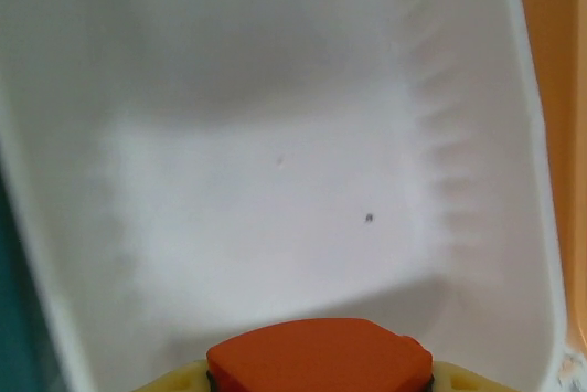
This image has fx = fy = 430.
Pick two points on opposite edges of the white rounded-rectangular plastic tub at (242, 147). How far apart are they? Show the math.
Actual span ~ 16.5 cm
Edges: (9, 187), (547, 169)
Apparent span = sqrt((547 - 9)**2 + (187 - 169)**2) = 538 px
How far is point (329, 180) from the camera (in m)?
0.196
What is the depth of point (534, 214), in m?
0.150
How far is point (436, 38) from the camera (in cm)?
18.1
